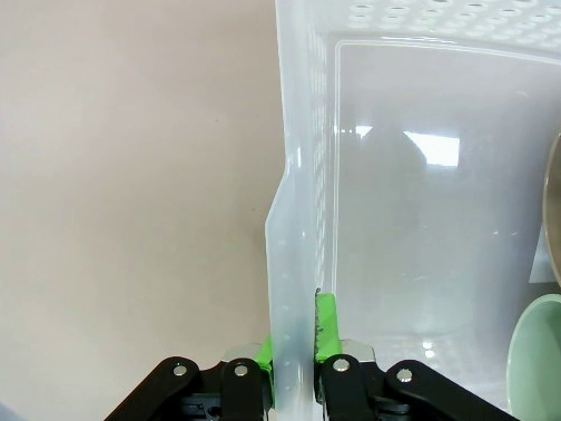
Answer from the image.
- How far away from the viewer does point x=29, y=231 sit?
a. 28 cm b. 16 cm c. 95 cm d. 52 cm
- a.
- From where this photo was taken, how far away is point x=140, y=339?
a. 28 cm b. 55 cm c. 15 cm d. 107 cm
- a.
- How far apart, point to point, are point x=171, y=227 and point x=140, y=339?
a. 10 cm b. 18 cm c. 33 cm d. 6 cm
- a.
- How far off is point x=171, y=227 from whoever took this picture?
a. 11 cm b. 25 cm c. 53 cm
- b.
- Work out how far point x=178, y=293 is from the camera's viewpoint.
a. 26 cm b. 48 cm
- a.
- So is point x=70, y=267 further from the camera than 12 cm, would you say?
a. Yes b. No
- a.
